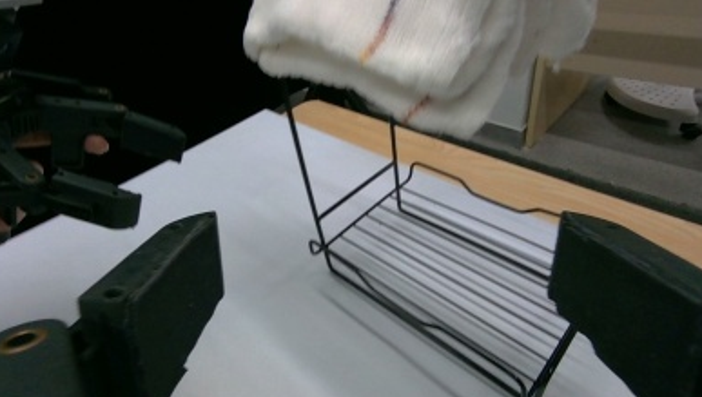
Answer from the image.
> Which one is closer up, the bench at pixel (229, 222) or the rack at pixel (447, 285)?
the rack
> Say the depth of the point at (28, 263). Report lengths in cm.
44.3 centimetres
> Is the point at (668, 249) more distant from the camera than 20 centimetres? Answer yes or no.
yes
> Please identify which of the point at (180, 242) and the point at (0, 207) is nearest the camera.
the point at (180, 242)
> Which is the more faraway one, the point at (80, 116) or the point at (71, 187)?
the point at (80, 116)
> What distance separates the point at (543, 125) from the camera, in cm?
153.0 centimetres
